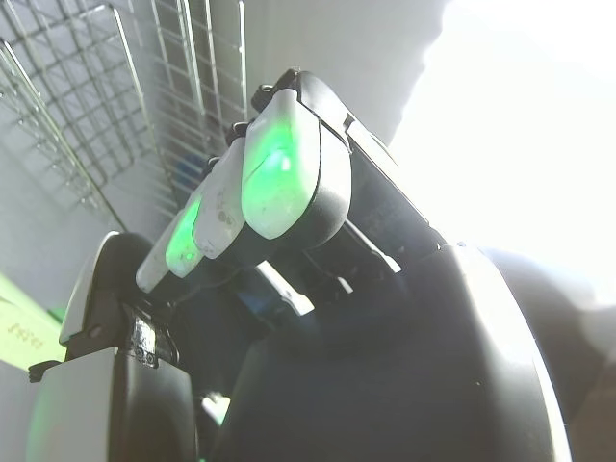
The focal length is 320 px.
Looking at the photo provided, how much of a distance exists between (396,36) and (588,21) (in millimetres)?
193

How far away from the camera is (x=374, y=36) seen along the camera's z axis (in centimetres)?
38.1

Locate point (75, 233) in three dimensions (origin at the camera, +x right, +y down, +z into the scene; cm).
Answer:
(-37.7, -1.8, 46.6)

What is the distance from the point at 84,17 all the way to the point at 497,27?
426 millimetres

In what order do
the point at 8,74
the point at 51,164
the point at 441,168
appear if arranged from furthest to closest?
the point at 441,168 → the point at 51,164 → the point at 8,74

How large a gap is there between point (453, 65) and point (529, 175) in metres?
0.20

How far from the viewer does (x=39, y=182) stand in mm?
376

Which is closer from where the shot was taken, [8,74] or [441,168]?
[8,74]

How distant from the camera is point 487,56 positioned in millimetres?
360

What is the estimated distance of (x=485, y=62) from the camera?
0.36 metres

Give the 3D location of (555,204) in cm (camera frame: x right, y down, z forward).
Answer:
(34.6, -6.3, 48.2)

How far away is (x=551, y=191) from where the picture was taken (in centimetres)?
46.8

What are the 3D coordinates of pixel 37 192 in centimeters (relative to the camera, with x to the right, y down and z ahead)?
(-35.6, -6.6, 37.9)

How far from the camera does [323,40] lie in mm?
405

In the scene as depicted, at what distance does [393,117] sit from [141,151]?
385 mm

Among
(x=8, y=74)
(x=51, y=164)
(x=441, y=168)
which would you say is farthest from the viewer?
(x=441, y=168)

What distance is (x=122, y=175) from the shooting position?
48.7cm

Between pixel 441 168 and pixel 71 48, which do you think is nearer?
pixel 71 48

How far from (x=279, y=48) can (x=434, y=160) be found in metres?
0.28

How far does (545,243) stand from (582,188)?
0.13 m

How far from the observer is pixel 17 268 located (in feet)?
1.35

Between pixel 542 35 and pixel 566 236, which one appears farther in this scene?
pixel 566 236

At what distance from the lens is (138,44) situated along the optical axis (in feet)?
1.23
